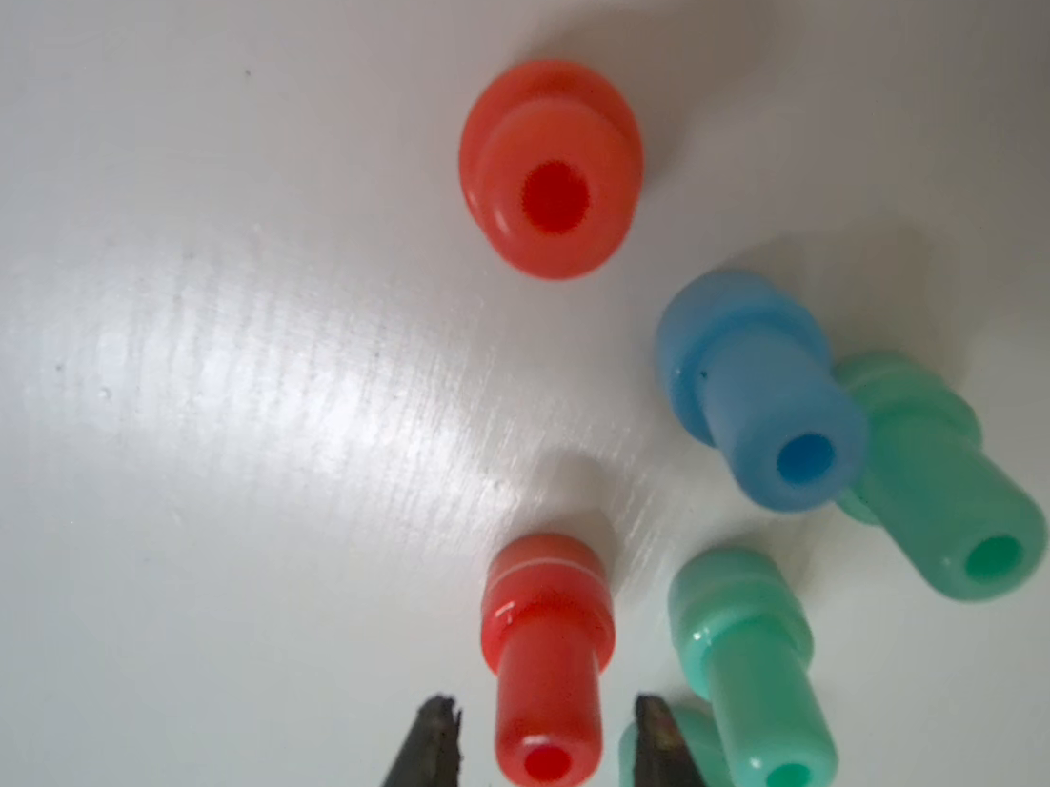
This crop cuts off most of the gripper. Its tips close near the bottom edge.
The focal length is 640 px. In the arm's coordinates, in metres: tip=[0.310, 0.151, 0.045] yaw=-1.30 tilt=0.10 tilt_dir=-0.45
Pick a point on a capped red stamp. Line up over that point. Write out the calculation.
Capped red stamp: pixel (548, 660)
Going straight down, the gripper lands at: (549, 733)
Offset right in the image ≈ 0.001 m
Offset up in the image ≈ 0.004 m
Image right, in the arm's axes = (cos(yaw), sin(yaw)) = (cos(-1.30), sin(-1.30)) = (0.267, -0.964)
Image up, in the arm's axes = (-sin(yaw), cos(yaw)) = (0.964, 0.267)
Move = offset right * image right + offset up * image up = 0.001 * (0.267, -0.964) + 0.004 * (0.964, 0.267) = (0.004, 0.000) m
New position = tip + move = (0.310, 0.151) + (0.004, 0.000) = (0.314, 0.151) m
Length of the move = sqrt(0.004^2 + 0.000^2) = 0.004 m
Already lined up (within 0.02 m)? 0.004 < 0.02, so yes
